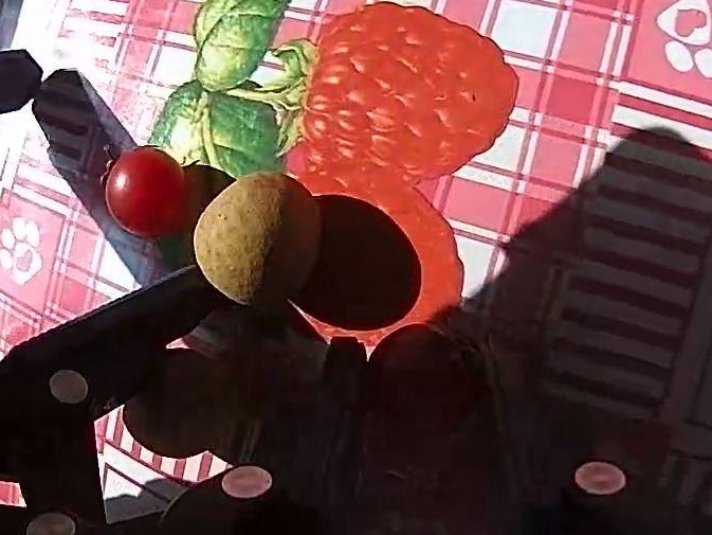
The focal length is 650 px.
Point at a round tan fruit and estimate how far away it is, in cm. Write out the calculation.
Pixel: (254, 237)
Edges: (257, 174), (257, 304)
Apparent size = 304 - 174 = 130 px
True size: about 2.5 cm
Distance from the camera = focal length * true size / apparent size = 650 * 2.5 / 130 = 12.5 cm
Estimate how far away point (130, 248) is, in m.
0.150
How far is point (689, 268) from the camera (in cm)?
12.0
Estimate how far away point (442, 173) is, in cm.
13.4
